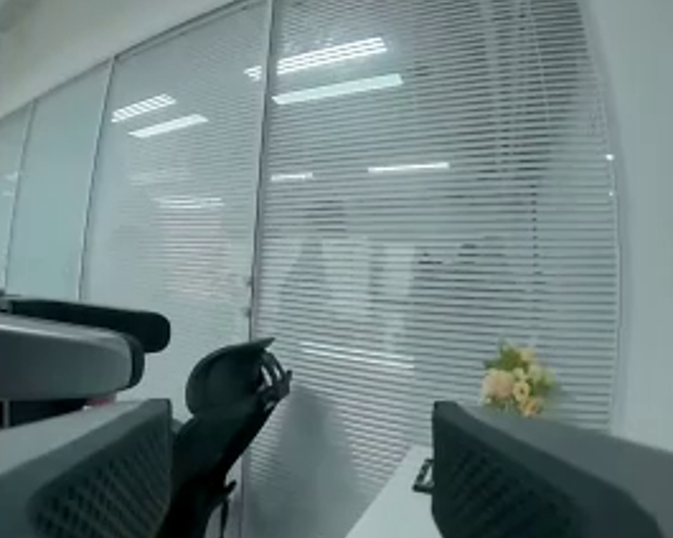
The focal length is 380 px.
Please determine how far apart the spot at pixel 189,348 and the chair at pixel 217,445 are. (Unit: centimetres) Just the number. 63.8
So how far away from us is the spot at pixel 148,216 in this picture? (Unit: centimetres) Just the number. 162.8
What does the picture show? Dark gripper jaws are in the foreground of an office, with a black chair, a white table and a bunch of flowers in front of glass panels with blinds.
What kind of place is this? An office with glass partitions
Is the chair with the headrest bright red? No, the chair is black.
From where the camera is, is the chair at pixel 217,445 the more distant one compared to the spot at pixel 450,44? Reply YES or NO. NO
